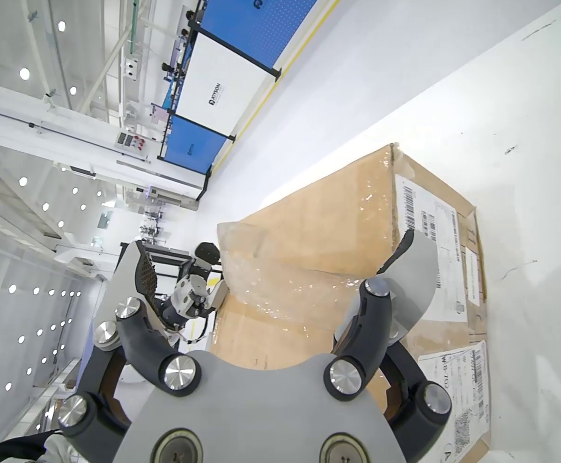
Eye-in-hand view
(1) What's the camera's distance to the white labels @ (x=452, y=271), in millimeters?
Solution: 186 millimeters
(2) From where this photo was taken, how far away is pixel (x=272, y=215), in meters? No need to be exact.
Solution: 0.29 meters
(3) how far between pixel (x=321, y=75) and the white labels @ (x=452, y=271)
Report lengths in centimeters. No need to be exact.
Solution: 219 centimeters
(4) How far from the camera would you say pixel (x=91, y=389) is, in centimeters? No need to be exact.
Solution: 7 centimeters
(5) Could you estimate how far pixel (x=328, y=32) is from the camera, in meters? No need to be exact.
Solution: 1.91 meters
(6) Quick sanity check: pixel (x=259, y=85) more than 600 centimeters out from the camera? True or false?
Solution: false
